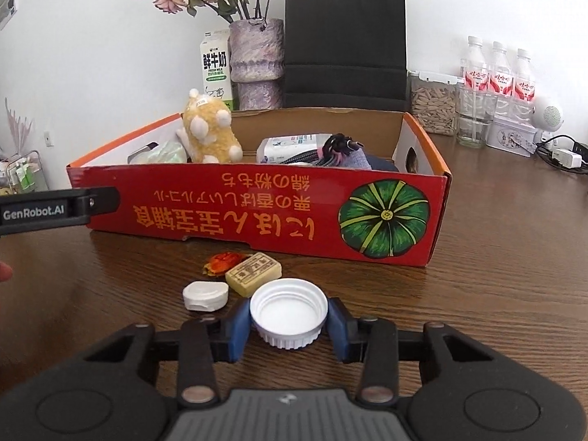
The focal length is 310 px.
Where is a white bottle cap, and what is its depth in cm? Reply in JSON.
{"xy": [288, 311], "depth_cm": 14.6}
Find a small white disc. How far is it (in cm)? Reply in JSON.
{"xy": [206, 295], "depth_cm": 17.6}
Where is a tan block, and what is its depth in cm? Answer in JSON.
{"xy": [253, 273], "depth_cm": 19.4}
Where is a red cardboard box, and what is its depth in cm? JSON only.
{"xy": [247, 198], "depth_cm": 20.6}
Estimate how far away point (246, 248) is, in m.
0.237
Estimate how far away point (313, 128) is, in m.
0.392
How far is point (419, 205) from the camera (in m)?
0.179
